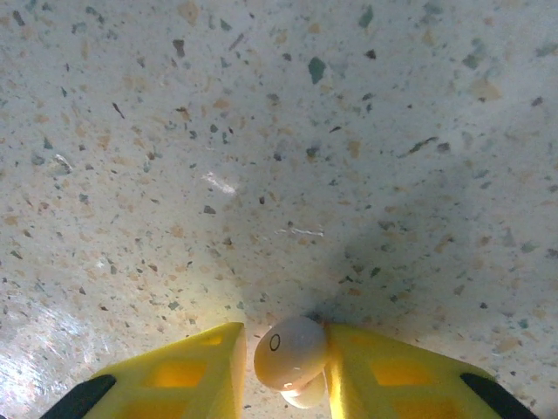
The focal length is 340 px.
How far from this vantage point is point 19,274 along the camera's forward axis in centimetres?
10.9

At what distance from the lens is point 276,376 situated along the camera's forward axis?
0.081 metres

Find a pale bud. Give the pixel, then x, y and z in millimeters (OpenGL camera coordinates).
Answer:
(292,346), at (3, -32, -81)

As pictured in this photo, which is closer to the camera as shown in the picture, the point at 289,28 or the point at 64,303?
the point at 289,28

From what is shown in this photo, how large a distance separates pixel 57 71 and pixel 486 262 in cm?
10.4

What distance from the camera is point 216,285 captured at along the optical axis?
0.092 meters

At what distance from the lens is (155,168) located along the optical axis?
8.1 centimetres

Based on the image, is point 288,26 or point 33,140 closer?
point 288,26

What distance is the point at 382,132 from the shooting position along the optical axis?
67 millimetres

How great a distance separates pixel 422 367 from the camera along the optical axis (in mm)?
67

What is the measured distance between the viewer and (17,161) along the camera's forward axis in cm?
8.9

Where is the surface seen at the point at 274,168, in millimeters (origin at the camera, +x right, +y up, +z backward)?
(-1, 10, -75)

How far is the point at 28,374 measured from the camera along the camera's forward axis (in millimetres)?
133

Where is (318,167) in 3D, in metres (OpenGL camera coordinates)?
(0.008, 0.010, -0.072)

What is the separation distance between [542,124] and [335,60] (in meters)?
0.039

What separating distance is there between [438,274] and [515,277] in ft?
0.051

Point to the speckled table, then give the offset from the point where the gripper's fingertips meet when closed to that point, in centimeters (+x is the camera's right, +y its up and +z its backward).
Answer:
(261, 131), offset (-0.5, 5.2, 2.1)

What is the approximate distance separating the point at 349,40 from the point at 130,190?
6.1cm
